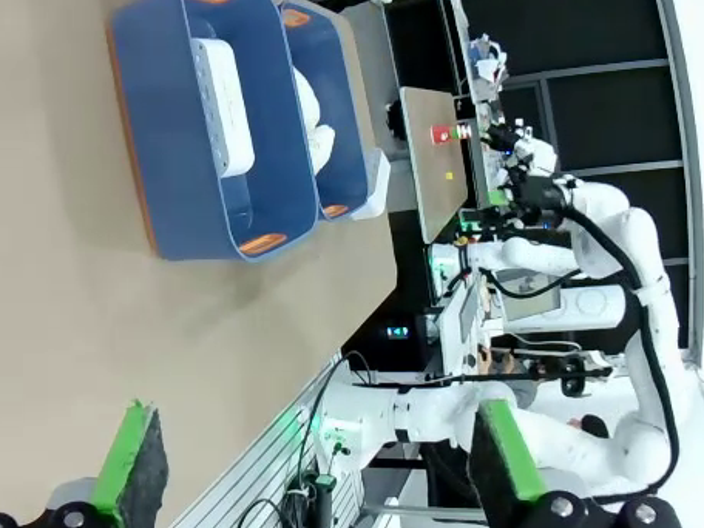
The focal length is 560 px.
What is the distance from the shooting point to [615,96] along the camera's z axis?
150.97 inches

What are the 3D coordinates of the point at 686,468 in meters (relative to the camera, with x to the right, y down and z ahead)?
(2.073, 1.231, 2.849)

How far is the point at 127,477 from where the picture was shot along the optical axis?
0.103 m

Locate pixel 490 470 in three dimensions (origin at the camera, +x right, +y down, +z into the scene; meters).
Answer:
(0.034, 0.049, 0.124)

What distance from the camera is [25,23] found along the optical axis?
0.364 m

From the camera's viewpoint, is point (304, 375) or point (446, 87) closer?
point (304, 375)

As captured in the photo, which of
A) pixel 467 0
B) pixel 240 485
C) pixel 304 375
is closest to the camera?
pixel 304 375

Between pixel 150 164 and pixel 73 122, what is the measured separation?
0.274ft

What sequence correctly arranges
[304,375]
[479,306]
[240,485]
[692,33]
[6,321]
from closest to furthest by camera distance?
[6,321], [304,375], [240,485], [479,306], [692,33]

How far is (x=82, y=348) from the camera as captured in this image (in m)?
0.411

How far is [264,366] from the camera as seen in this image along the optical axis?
26.81 inches

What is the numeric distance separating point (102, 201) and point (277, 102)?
0.259 m

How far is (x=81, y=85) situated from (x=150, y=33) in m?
0.077

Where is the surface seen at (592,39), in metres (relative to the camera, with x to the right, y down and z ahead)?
(1.859, -1.685, 3.771)

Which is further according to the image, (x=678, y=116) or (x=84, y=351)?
(x=678, y=116)

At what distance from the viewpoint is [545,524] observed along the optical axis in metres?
0.093

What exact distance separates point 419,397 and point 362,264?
29.3cm

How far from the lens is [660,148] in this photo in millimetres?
3791

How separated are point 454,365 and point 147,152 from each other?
187.1 cm

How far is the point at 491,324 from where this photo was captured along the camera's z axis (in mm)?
3053

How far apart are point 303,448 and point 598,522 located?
101.8 cm

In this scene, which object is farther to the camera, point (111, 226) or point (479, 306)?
point (479, 306)

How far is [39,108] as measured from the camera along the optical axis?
0.381 metres
